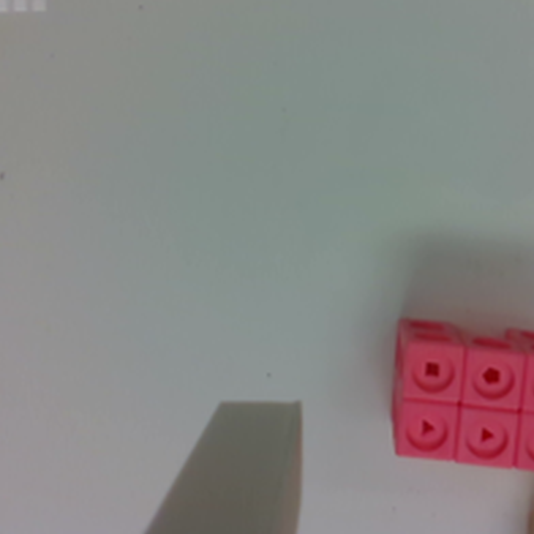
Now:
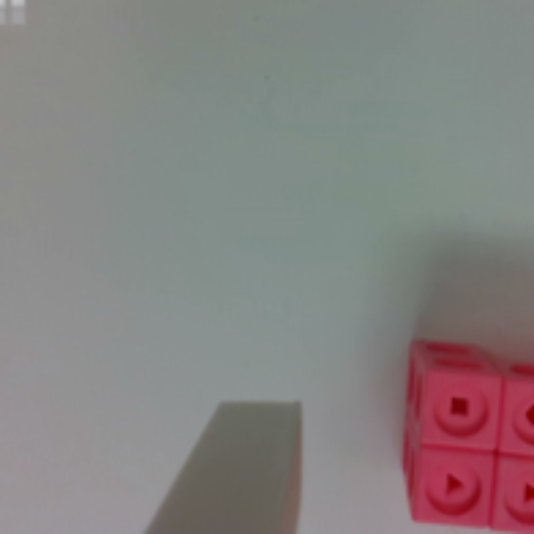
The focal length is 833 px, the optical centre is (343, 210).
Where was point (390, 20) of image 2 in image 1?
[383, 62]
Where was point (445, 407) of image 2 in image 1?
[421, 370]
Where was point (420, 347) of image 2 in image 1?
[405, 324]
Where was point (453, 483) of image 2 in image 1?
[427, 427]
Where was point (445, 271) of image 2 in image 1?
[426, 263]
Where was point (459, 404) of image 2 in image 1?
[432, 368]
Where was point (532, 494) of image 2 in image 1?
[487, 436]
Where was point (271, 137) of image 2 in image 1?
[287, 156]
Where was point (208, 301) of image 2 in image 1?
[237, 286]
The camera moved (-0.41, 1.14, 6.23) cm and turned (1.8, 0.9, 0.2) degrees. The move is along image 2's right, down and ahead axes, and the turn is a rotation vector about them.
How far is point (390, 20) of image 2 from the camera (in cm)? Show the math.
In image 1: (383, 62)
Lens distortion: small
Corrected for the turn = (383, 62) rotated by (-1.8, -0.9, -0.2) degrees = (369, 89)
Parallax in y = 89 - 20 = 69 px
Pixels from centre = 89 - 210 = -121 px
Depth = (focal length * move down - pixels from centre * move ahead) / parallax = (833 * 1.14 - (-121) * 6.23) / 69 = (949.62 - (-753.83)) / 69 = 1703.45 / 69 = 24.7 cm
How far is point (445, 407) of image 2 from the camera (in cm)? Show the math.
In image 1: (421, 370)
Lens distortion: small
Corrected for the turn = (421, 370) rotated by (-1.8, -0.9, -0.2) degrees = (409, 397)
Parallax in x = 409 - 445 = -36 px
Pixels from centre = 409 - 343 = 66 px
Depth = (focal length * move right - pixels from centre * move ahead) / parallax = (833 * (-0.41) - 66 * 6.23) / (-36) = (-341.53 - 411.18) / (-36) = -752.71 / (-36) = 20.9 cm
